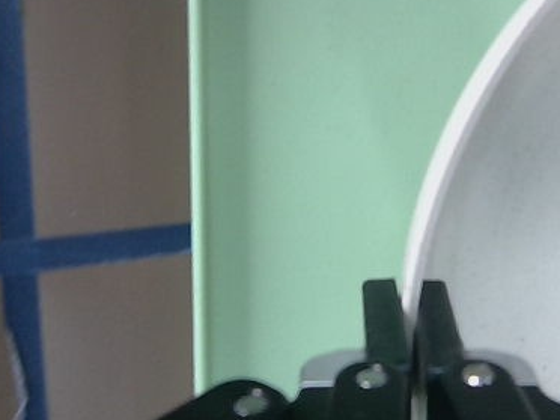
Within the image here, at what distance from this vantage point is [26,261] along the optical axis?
215mm

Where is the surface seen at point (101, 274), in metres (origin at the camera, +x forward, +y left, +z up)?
(0.221, 0.053, -0.019)

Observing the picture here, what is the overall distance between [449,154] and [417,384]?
0.049 meters

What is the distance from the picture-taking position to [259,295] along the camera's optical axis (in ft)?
0.769

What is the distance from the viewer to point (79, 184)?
213 millimetres

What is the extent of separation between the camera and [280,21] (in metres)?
0.214

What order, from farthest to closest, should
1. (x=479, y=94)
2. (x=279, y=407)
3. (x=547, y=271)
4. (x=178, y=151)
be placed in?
(x=178, y=151) → (x=547, y=271) → (x=479, y=94) → (x=279, y=407)

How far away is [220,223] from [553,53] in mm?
113

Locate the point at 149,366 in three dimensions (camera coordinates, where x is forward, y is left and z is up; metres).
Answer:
(0.232, 0.040, -0.049)

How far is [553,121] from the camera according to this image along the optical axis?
0.171 meters

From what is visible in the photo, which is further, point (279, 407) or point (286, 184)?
point (286, 184)

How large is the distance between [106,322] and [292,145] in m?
0.079

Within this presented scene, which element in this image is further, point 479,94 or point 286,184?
point 286,184

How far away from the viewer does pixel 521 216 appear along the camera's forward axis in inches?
6.97

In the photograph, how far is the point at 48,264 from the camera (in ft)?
0.711

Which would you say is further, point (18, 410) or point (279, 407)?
point (18, 410)

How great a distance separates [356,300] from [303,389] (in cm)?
13.6

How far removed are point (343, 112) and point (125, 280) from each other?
0.086m

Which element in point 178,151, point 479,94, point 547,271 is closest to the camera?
point 479,94

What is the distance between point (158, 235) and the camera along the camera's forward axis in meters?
0.223

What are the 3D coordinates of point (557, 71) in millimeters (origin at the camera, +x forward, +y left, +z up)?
(165, -68, 34)

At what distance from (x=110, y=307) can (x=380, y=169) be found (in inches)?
3.77

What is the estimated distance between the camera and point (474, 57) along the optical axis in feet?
0.773
